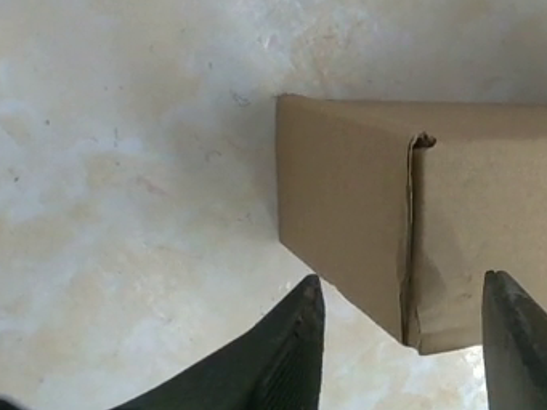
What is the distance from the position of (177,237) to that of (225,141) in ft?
0.114

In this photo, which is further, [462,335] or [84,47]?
[84,47]

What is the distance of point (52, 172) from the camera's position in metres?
0.218

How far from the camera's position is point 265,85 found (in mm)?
231

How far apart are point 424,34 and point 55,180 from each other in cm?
13.1

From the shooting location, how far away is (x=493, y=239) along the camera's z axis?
0.520 feet

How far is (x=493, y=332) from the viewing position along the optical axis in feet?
0.407

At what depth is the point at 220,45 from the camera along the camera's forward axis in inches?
8.82

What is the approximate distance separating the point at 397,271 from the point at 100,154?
106 mm

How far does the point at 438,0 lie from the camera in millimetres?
243

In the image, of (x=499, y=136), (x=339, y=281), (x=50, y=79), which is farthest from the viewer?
(x=50, y=79)

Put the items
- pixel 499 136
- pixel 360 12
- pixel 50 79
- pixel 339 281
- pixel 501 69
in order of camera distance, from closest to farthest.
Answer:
pixel 499 136
pixel 339 281
pixel 50 79
pixel 360 12
pixel 501 69

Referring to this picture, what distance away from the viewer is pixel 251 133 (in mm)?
233

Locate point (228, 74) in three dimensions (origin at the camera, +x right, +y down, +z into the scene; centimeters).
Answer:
(-1.3, -4.2, 22.7)

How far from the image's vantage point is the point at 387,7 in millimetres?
237

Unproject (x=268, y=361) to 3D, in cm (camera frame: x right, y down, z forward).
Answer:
(0.0, 2.1, 9.7)

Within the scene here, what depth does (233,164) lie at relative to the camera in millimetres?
234

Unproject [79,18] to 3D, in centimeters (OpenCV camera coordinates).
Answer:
(-5.4, -5.4, 21.1)

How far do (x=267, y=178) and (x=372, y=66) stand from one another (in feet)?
0.177

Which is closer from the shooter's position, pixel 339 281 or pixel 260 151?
pixel 339 281

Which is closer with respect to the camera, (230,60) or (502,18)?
(230,60)

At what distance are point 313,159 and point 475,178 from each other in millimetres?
61

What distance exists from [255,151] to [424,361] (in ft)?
0.367
